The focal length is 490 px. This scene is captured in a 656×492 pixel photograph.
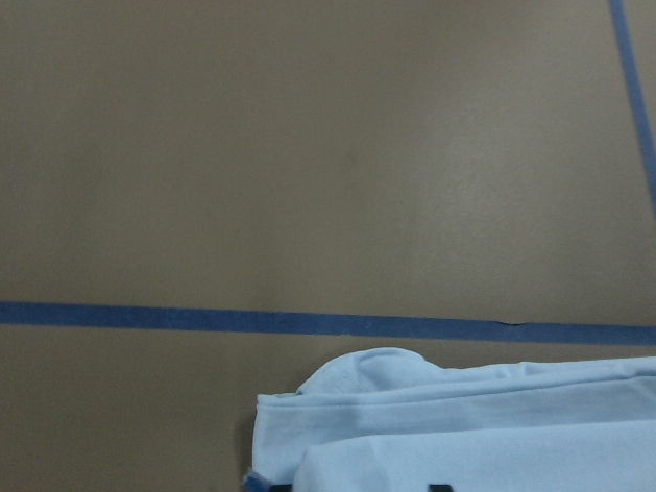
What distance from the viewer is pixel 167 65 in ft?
0.88

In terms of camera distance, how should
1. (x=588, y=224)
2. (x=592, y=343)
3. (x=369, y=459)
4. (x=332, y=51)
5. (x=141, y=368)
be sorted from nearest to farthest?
(x=369, y=459) → (x=141, y=368) → (x=592, y=343) → (x=588, y=224) → (x=332, y=51)

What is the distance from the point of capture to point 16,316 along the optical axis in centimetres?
21.5

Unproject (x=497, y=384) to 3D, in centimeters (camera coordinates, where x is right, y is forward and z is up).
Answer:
(7.7, 21.9, -6.2)

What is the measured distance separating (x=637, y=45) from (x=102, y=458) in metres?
0.39

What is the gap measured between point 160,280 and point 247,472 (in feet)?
0.31

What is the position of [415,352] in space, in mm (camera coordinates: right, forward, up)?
(41, 225, -50)

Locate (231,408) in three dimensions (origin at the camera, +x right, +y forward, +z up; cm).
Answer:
(-4.2, 21.1, -7.1)

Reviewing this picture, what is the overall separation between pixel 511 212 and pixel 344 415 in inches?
5.53

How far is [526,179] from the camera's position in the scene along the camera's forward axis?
0.885ft

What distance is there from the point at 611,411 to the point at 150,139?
0.26 metres

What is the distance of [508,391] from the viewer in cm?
21.8

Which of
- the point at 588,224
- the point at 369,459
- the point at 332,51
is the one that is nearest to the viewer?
the point at 369,459

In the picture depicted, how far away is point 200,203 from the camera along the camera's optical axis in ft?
0.80

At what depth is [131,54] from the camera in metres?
0.27

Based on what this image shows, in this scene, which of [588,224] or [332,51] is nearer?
[588,224]

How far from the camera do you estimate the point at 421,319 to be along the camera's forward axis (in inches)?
9.25

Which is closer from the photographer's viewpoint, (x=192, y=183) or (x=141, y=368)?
(x=141, y=368)

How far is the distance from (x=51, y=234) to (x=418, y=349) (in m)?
0.18

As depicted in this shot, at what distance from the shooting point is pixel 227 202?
0.24 m

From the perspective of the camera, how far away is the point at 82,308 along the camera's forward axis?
0.22 m

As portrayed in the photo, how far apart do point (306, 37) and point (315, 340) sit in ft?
0.58

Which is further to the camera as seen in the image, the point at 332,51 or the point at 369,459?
the point at 332,51
